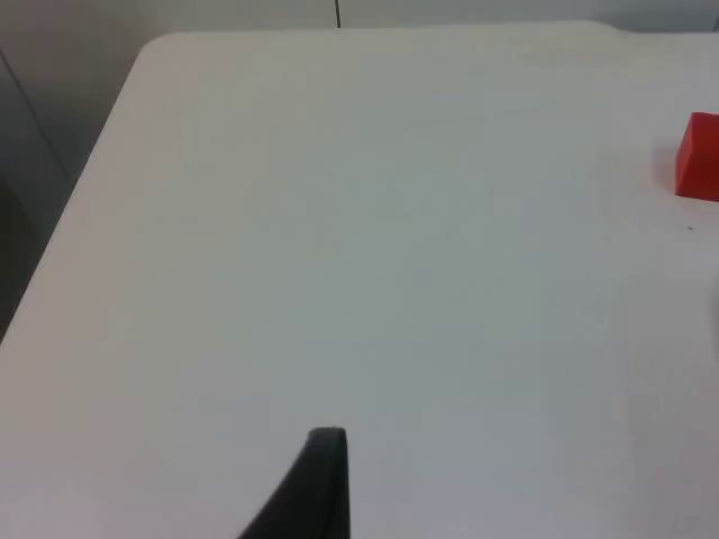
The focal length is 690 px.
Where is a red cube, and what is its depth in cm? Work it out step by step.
Position in the image: (699, 158)
Opposite edges: (696, 112), (696, 198)
Span in the image = 198 − 112 = 86 px
Real span ≈ 6.7 cm
Distance from the camera = focal length × real span / span in the image = 690 × 6.7 / 86 = 53.8 cm
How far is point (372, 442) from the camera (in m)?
0.433
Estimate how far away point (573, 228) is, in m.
0.542
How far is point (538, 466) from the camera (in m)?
0.416
